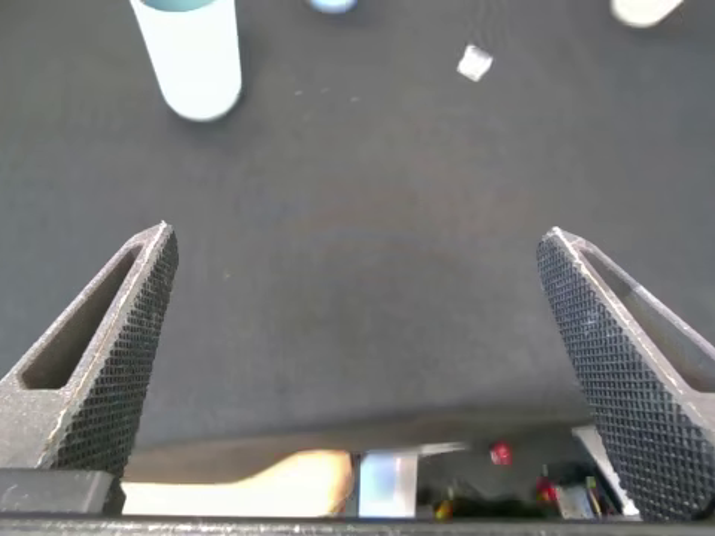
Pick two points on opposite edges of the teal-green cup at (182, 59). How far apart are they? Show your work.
True size ≈ 6.4 cm
Opposite edges: (152, 62), (239, 54)
Size in pixels = √((239 − 152)² + (62 − 54)²) = 87 px
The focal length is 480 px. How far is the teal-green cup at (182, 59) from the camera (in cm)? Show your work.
Depth = focal length × true size ÷ size in pixels = 480 × 6.4 ÷ 87 = 35.3 cm
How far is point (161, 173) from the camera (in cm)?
37.2
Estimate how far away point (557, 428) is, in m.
0.30
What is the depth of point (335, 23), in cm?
46.1
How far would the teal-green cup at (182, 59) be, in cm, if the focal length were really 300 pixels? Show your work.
Depth = focal length × true size ÷ size in pixels = 300 × 6.4 ÷ 87 = 22.1 cm
